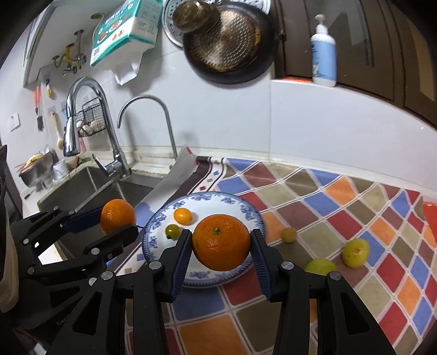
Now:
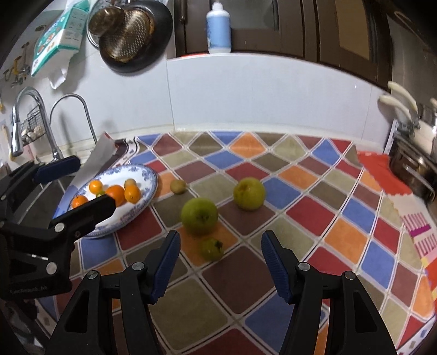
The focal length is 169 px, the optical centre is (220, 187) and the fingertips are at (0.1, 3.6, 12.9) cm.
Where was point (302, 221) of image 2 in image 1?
[385, 278]
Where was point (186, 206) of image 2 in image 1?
[316, 268]
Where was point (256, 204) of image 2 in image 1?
[360, 263]
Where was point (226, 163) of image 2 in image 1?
[325, 209]
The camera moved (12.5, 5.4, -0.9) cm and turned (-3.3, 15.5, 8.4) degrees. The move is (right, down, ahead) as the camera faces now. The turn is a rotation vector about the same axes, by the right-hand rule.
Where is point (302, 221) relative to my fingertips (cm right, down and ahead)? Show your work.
In image 1: (385, 278)
Lens distortion: too large to triangulate
Depth by eye ≈ 23.3 cm
Right of the camera ≈ 12.4 cm
Down from the camera ≈ 5.2 cm
Offset = (right, down, depth) - fingertips = (12.4, 5.2, 23.3) - (0.1, 3.6, 12.9) = (12.3, 1.6, 10.4) cm
Between the fingers? no
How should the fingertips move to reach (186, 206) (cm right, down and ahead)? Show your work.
In image 1: (316, 268)
Lens distortion: too large to triangulate
Depth by eye ≈ 21.4 cm
Right of the camera = (x - centre x) · depth / focal length = (186 - 220) · 21.4 / 169 = -4.3 cm
Down from the camera = (y - centre y) · depth / focal length = (206 - 187) · 21.4 / 169 = 2.4 cm
Offset = (right, down, depth) - fingertips = (-4.3, 2.4, 21.4) - (0.1, 3.6, 12.9) = (-4.4, -1.2, 8.5) cm
Between the fingers? no
